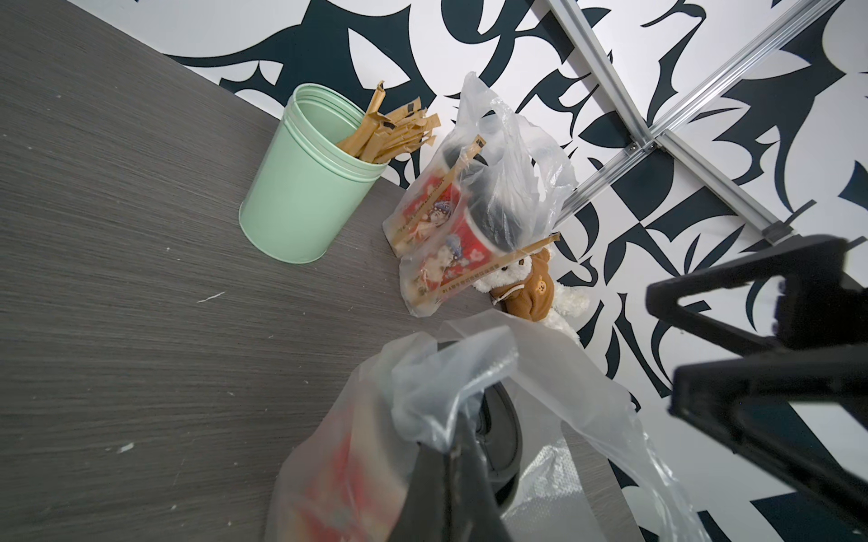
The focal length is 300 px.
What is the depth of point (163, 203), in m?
0.295
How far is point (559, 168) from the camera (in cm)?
39.0
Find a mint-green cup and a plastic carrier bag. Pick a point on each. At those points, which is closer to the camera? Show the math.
Mint-green cup: pixel (312, 183), depth: about 28.5 cm
Plastic carrier bag: pixel (513, 174), depth: about 34.3 cm
Comparison: 28.5 < 34.3
Closer to the camera: mint-green cup
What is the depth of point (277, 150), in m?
0.280
